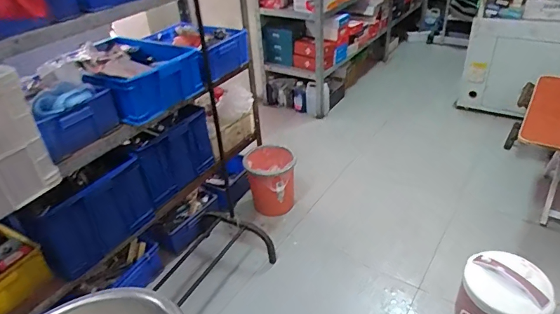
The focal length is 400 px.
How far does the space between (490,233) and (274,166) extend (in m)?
1.003

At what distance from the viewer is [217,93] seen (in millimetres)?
1818

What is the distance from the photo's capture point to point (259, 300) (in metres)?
1.557

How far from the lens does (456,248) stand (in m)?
1.679

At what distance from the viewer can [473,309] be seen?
4.364ft

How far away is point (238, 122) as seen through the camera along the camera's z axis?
71.23 inches

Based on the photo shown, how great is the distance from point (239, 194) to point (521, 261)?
3.942ft

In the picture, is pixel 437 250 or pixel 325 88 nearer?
pixel 437 250

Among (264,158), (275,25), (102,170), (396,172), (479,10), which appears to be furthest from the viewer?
(275,25)

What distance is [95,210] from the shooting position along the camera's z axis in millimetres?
1348

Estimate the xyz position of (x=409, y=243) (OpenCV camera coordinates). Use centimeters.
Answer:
(54.7, 36.6, 169.8)

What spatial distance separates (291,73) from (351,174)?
93.8 cm

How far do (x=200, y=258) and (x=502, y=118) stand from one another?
6.708 ft

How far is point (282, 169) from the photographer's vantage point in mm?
1764

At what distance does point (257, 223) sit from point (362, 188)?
0.555 meters

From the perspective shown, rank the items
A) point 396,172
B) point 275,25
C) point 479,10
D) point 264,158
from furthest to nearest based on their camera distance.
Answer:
point 275,25, point 479,10, point 396,172, point 264,158

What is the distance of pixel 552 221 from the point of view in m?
1.682

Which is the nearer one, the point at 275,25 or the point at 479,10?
the point at 479,10

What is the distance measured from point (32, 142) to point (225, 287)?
2.876 feet

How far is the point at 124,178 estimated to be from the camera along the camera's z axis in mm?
1339

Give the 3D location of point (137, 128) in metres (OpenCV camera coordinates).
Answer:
(-0.475, -0.095, 1.337)

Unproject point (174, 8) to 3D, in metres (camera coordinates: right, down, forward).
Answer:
(-0.496, -0.700, 1.885)

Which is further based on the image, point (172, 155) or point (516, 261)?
point (172, 155)
